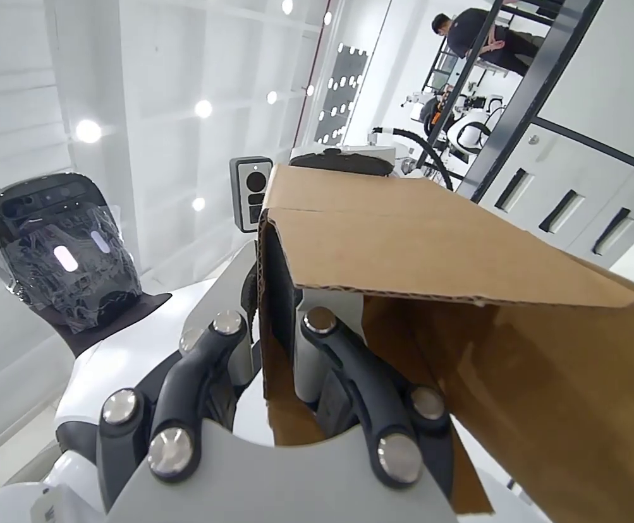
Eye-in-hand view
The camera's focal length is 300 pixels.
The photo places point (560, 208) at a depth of 3 feet.
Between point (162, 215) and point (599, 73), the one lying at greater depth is point (162, 215).
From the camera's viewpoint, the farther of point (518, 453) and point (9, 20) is point (9, 20).
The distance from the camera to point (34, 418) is 12 feet.
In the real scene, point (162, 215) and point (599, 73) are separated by 16 feet, point to point.
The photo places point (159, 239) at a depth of 15 feet.
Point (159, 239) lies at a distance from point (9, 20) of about 10 feet.
